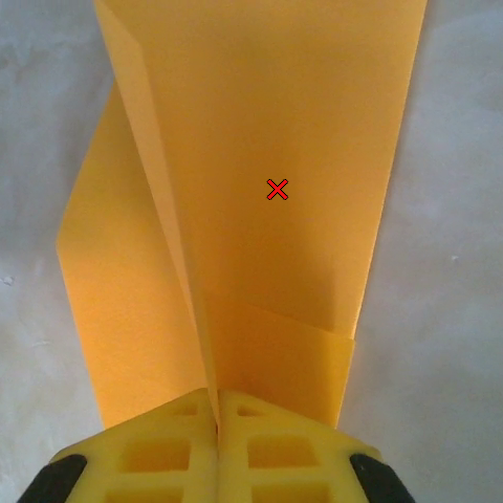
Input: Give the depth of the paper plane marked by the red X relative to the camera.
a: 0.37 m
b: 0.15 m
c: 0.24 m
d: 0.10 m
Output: d
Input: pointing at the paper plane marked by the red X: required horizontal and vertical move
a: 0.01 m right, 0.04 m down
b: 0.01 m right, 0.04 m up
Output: b
